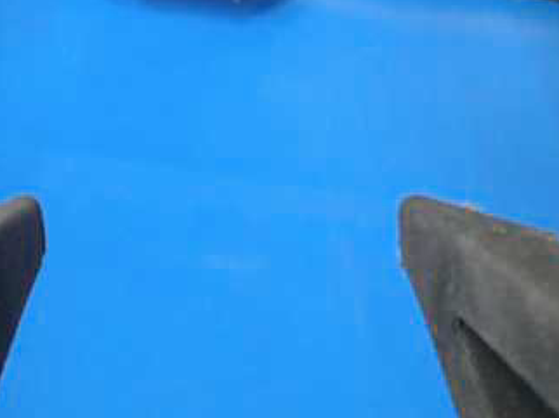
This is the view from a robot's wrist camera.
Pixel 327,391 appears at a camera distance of 510 millimeters.
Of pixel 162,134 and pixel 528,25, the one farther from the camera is pixel 528,25.
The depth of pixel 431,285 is 145 millimeters.
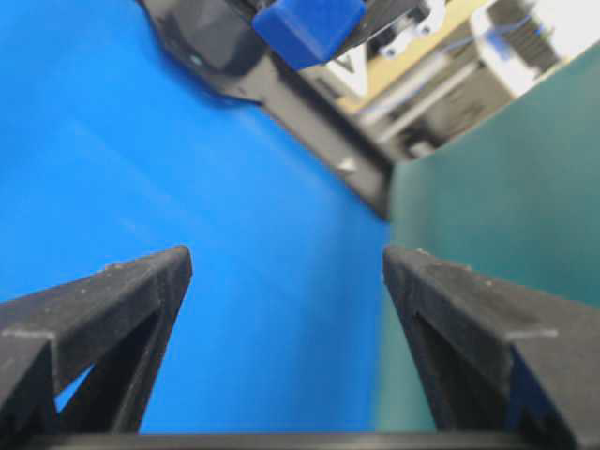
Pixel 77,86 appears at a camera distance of 578 millimeters.
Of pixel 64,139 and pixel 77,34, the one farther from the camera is pixel 77,34.
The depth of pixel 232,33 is 726 millimeters.
